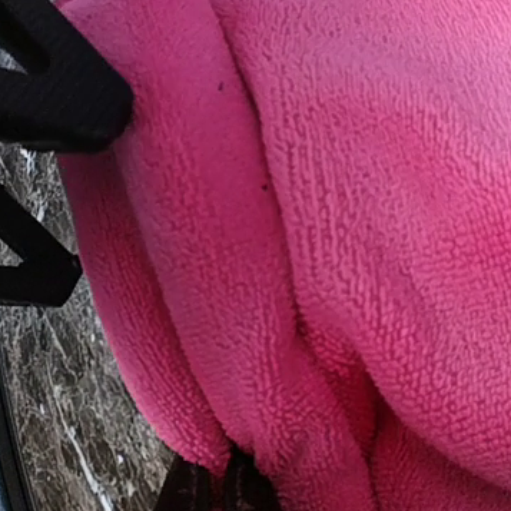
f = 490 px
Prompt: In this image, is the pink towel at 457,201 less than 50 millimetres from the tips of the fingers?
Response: no

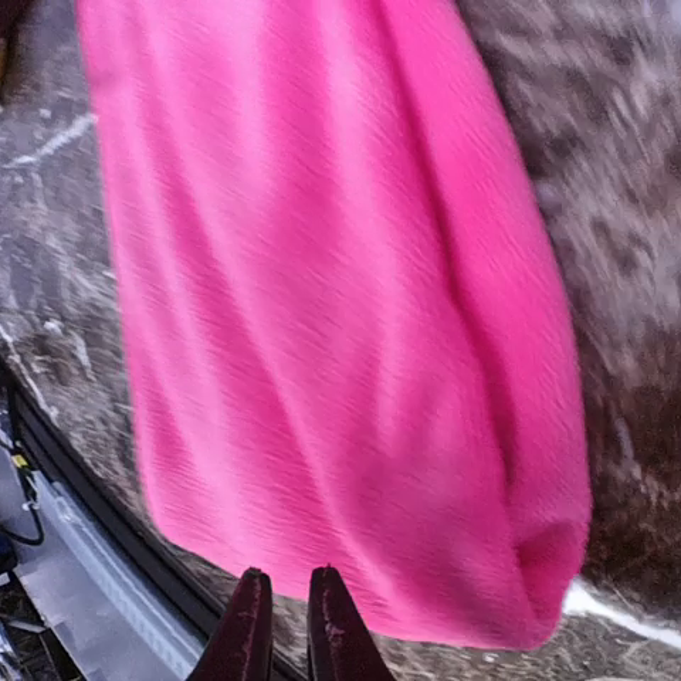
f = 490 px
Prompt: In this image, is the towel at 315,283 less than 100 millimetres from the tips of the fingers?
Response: yes

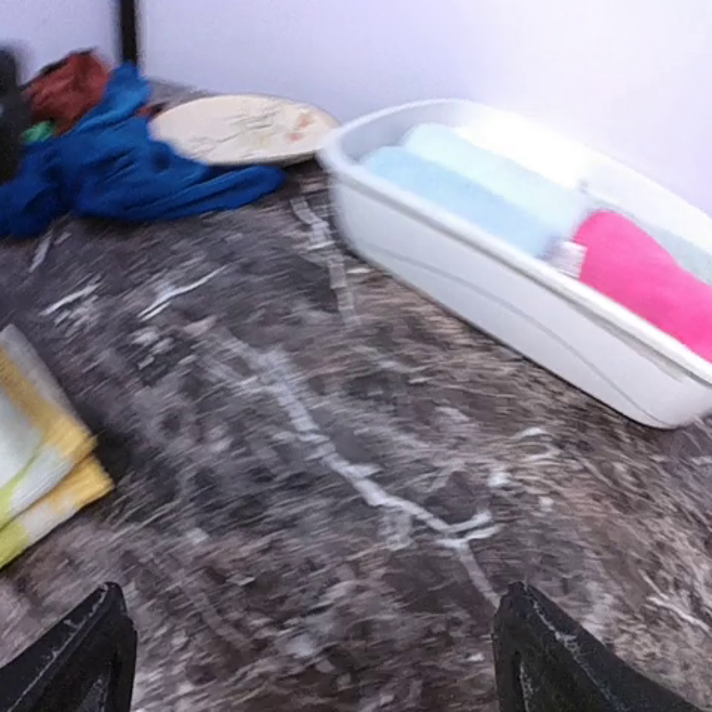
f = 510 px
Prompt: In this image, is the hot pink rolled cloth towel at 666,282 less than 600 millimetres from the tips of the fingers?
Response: yes

